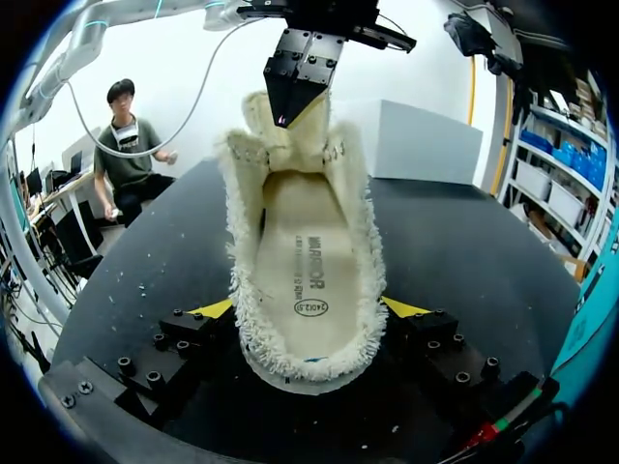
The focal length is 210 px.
<question>If you stretched a string from the spot at (383, 134) straight to the spot at (191, 203), how long would it be?</question>
<answer>31.6 centimetres</answer>
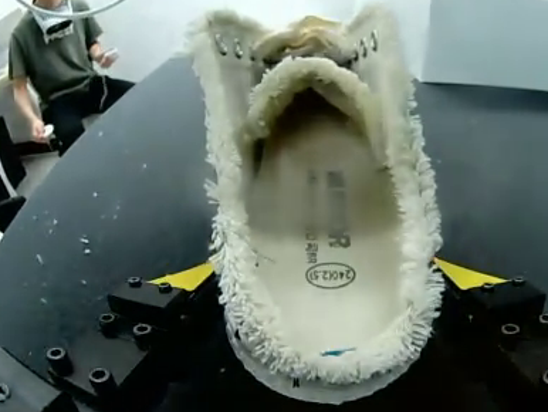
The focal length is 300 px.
<question>If you stretched a string from the spot at (378, 395) straight to the spot at (531, 195), how long would it be?</question>
<answer>16.2 centimetres</answer>
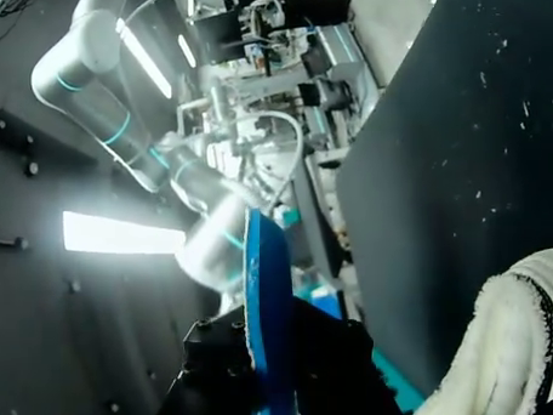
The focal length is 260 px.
<question>If you stretched a string from the spot at (228, 102) straight to the spot at (107, 194), how long would it be?</question>
<answer>218.4 centimetres</answer>
